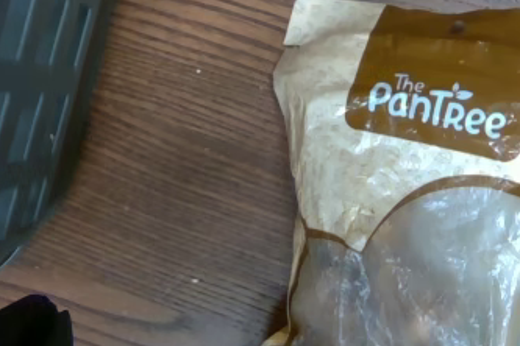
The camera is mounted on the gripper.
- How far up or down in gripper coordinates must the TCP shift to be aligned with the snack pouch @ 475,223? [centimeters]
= 3.8 down
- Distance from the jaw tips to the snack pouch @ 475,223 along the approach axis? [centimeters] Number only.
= 9.0
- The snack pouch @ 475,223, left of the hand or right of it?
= right
